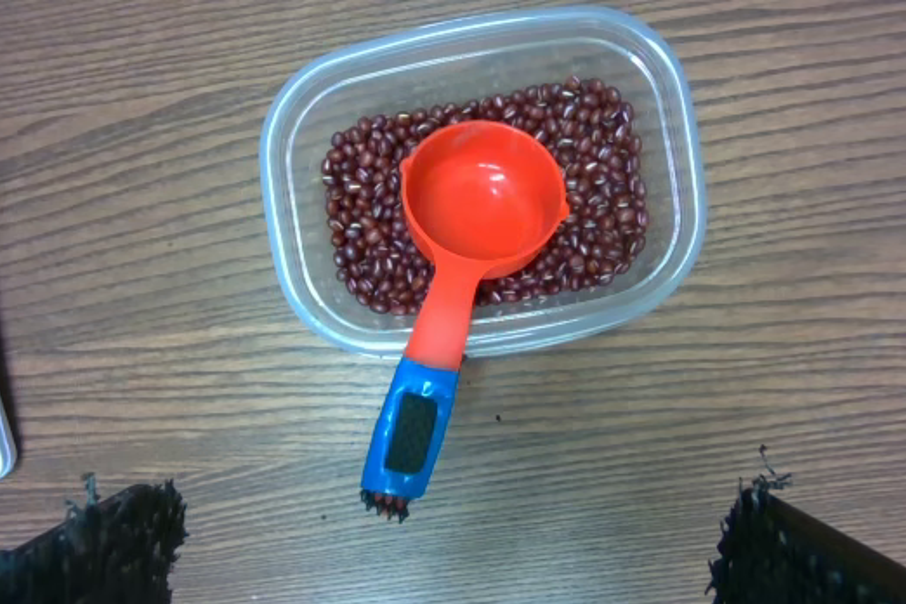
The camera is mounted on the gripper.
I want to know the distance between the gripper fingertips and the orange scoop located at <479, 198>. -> 167 millimeters
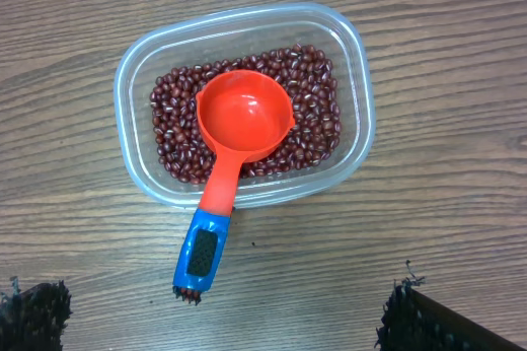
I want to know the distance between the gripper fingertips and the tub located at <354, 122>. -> 155 millimeters
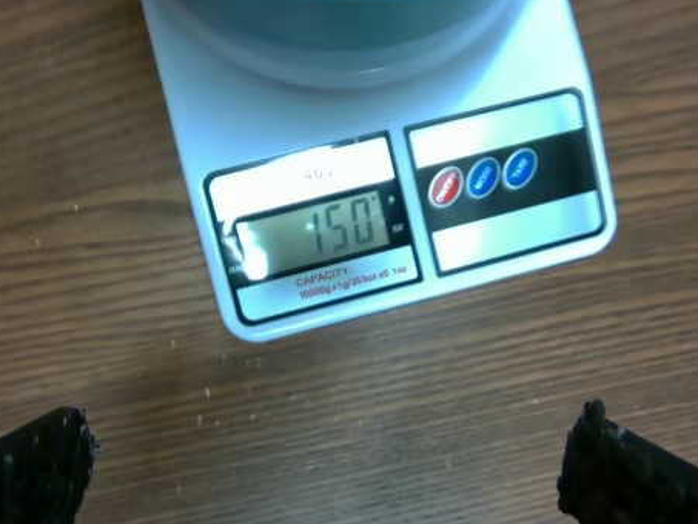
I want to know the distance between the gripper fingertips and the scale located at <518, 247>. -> 120 millimeters
